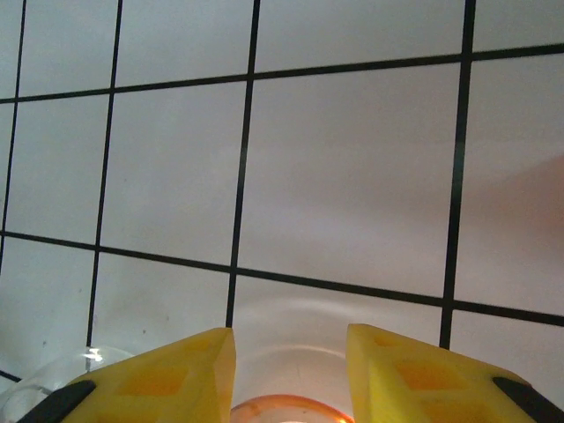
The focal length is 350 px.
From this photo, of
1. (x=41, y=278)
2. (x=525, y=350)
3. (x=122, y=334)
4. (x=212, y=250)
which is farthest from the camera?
(x=41, y=278)

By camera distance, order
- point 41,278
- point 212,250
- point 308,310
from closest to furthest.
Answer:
1. point 308,310
2. point 212,250
3. point 41,278

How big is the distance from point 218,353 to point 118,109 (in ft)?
0.63

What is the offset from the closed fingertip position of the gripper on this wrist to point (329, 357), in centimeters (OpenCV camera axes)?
(1.9, 3.0, 6.4)

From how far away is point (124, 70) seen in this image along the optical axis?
0.705 ft

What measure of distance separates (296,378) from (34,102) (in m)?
0.26

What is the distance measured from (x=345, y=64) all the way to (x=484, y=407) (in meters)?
0.14

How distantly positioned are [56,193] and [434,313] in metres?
0.24

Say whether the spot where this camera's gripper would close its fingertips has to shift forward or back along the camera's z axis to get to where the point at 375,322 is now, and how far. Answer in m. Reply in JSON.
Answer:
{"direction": "forward", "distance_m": 0.057}

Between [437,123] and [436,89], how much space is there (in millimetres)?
15

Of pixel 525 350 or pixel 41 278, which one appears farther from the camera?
pixel 41 278

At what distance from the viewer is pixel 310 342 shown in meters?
0.16

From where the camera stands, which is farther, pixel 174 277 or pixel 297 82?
pixel 174 277

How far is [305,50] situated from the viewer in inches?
6.62

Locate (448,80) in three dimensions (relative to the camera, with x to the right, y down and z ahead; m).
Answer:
(0.069, -0.056, 0.143)

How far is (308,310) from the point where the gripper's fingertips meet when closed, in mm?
70

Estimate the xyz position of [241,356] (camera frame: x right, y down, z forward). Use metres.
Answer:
(-0.020, 0.071, 0.174)

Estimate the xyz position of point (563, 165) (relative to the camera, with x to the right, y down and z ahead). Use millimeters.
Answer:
(103, -18, 126)

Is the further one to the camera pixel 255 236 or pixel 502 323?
pixel 255 236

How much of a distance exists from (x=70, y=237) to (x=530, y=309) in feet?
0.83

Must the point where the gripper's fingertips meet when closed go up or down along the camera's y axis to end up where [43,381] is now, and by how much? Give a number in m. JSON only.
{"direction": "down", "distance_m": 0.067}

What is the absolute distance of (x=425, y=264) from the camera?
0.470 ft

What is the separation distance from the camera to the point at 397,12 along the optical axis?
0.498 ft

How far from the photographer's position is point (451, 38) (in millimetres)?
143

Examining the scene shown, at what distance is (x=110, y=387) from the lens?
0.06 meters

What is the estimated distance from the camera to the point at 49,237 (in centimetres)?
23.7

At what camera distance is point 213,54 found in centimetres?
18.9
